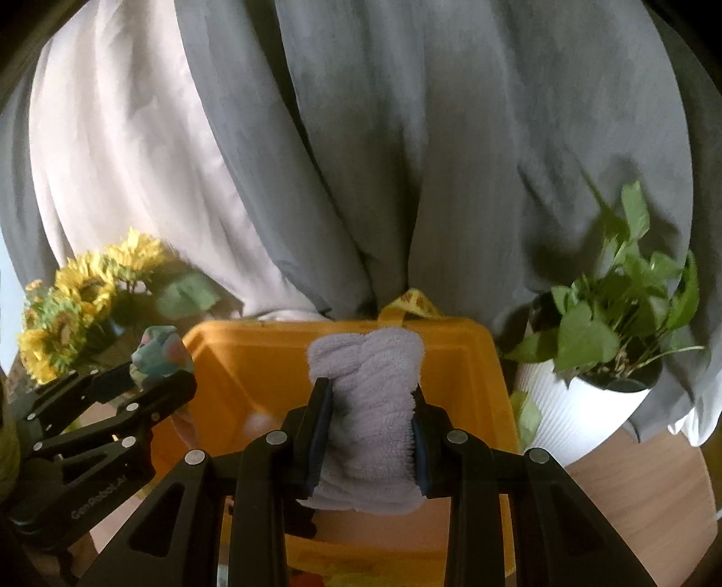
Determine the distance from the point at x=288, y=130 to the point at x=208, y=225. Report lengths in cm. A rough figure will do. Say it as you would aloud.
seventeen centimetres
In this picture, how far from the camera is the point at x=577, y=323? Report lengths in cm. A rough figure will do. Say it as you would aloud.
twelve centimetres
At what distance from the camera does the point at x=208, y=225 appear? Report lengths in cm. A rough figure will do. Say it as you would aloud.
thirty centimetres
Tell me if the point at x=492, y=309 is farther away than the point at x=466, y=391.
yes
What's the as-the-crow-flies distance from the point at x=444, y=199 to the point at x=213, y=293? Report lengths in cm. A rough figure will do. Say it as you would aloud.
twenty-nine centimetres
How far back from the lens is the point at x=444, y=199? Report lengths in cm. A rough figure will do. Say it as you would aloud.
twenty centimetres
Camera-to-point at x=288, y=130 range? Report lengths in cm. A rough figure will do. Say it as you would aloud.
twenty centimetres
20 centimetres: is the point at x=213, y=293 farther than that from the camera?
yes
